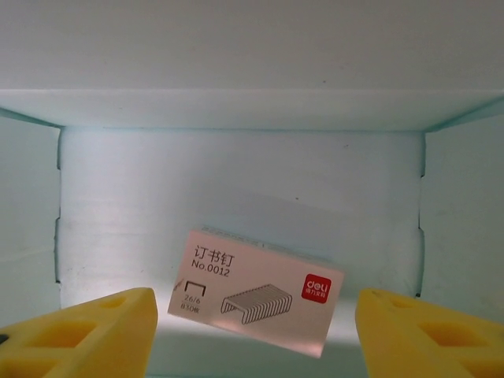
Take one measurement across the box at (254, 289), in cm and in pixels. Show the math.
Physical span ≈ 5.4 cm
Edge pixels: (179, 267), (332, 313)
Apparent span = √((332 − 179)² + (313 − 267)²) = 160 px
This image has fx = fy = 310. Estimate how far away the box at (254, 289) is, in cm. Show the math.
Depth = focal length × physical span ÷ apparent span = 310 × 5.4 ÷ 160 = 10.5 cm
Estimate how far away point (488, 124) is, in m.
0.084
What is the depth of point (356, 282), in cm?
11.8
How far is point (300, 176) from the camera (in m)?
0.118
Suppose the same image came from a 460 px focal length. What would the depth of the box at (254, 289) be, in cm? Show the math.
Depth = focal length × physical span ÷ apparent span = 460 × 5.4 ÷ 160 = 15.5 cm
